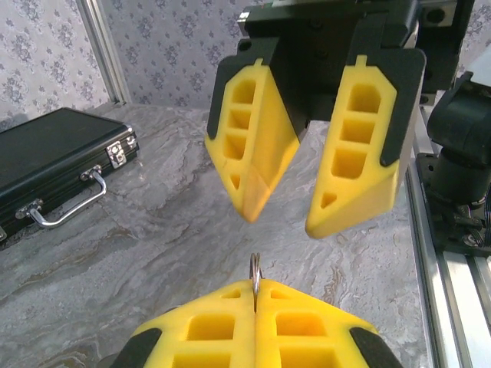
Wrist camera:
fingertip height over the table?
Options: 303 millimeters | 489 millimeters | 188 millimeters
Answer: 188 millimeters
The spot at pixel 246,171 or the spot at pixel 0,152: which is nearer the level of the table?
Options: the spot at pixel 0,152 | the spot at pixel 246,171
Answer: the spot at pixel 0,152
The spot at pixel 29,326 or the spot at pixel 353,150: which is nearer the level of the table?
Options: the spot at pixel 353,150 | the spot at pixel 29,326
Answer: the spot at pixel 29,326
